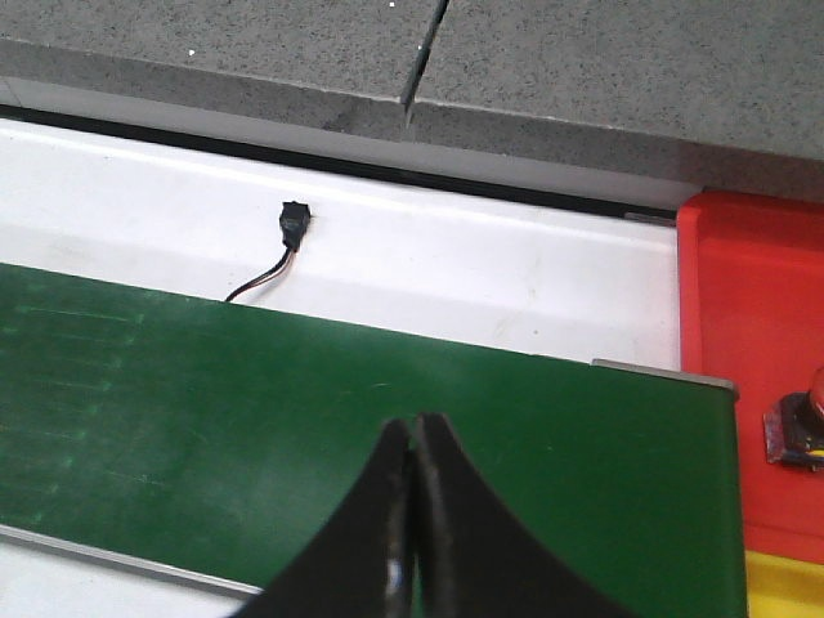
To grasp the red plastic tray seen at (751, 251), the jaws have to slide right.
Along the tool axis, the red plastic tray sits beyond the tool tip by 365 mm.
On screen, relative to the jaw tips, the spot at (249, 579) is lower.
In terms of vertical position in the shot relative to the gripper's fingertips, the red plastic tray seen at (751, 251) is further up.
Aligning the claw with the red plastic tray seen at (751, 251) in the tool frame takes 252 mm right and 68 mm down.
